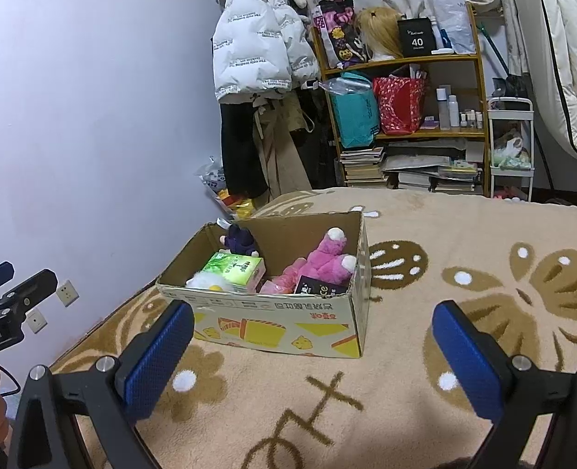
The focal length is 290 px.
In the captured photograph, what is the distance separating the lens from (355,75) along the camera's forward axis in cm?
103.5

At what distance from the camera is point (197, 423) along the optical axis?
0.839 ft

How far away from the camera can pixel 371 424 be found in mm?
219

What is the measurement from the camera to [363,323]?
300 millimetres

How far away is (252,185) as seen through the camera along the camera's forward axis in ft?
4.23

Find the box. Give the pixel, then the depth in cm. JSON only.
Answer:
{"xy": [278, 325], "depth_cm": 28.9}

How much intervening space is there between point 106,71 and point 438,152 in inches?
58.89

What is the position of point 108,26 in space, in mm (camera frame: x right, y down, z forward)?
(-827, -888, 809)

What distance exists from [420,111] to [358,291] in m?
1.06

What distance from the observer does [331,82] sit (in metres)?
1.06

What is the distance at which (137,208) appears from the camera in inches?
44.91

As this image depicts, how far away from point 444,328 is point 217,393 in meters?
0.29

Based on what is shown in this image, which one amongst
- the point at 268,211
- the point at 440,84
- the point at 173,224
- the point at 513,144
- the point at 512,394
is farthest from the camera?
the point at 173,224

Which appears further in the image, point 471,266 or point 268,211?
point 268,211

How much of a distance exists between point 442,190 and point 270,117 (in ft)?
2.72

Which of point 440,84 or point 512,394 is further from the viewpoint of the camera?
point 440,84

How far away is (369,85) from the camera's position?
1022mm

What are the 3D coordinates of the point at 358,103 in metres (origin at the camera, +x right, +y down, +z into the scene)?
(0.278, -0.531, 1.044)
